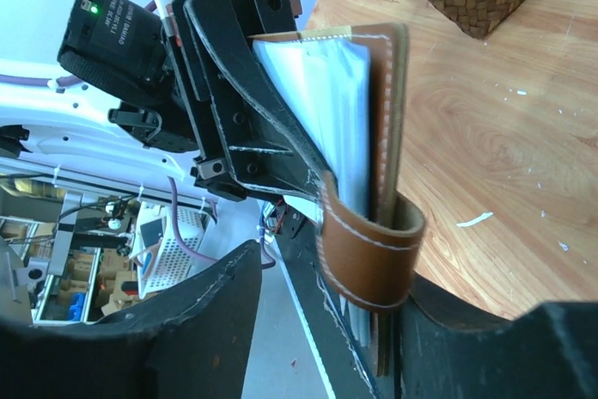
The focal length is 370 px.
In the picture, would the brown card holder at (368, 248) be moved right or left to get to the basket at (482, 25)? right
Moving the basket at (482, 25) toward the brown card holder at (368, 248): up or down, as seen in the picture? down
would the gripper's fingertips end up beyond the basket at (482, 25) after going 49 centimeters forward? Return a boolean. True
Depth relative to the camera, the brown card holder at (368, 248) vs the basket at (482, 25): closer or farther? closer
